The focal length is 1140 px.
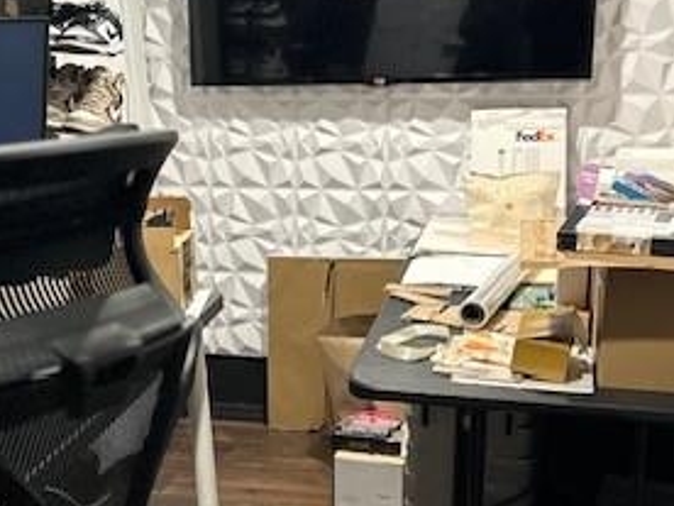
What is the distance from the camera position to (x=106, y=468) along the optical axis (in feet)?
3.68

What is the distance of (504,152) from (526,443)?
131 centimetres

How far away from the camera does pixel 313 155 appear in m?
4.17

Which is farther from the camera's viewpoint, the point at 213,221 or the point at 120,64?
the point at 213,221

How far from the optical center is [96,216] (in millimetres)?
1050

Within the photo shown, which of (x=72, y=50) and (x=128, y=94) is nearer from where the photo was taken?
(x=72, y=50)

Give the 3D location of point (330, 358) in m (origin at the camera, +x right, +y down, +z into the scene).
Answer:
(-0.03, 0.36, 3.93)

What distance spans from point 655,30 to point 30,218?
132 inches

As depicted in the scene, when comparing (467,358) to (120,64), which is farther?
(120,64)

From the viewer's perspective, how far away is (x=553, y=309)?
2.57 metres

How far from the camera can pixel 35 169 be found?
88 centimetres

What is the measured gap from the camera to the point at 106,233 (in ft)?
3.56

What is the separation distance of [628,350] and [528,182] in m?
1.58

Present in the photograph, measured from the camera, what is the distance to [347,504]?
3472mm

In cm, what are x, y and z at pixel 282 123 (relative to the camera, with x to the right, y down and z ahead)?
(-20, -47, 417)

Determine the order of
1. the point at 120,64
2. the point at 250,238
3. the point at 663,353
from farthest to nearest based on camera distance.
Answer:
1. the point at 250,238
2. the point at 120,64
3. the point at 663,353

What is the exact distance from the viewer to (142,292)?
105 centimetres

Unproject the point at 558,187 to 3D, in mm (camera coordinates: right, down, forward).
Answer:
(708, -213, 3834)

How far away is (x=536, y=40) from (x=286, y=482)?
1.68m

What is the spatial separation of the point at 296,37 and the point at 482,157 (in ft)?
2.51

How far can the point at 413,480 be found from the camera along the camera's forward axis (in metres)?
2.76

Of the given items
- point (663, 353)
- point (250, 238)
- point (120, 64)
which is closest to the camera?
point (663, 353)

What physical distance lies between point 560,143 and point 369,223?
0.71 metres
